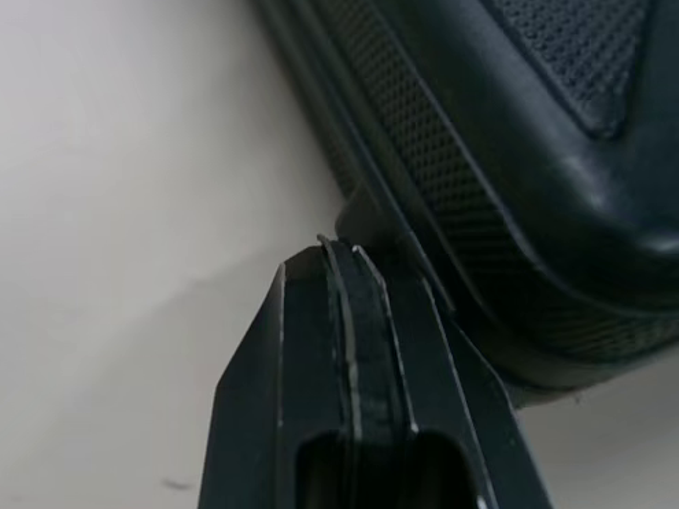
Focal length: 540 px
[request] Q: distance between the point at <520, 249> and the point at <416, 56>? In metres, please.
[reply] 0.031 m
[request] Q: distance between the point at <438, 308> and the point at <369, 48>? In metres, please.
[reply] 0.043 m
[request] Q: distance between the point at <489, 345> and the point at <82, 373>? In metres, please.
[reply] 0.083 m
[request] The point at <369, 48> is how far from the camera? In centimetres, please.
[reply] 8.6 cm
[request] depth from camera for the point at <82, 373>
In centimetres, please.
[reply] 11.0 cm
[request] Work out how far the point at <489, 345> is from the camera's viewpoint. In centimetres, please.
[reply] 7.4 cm
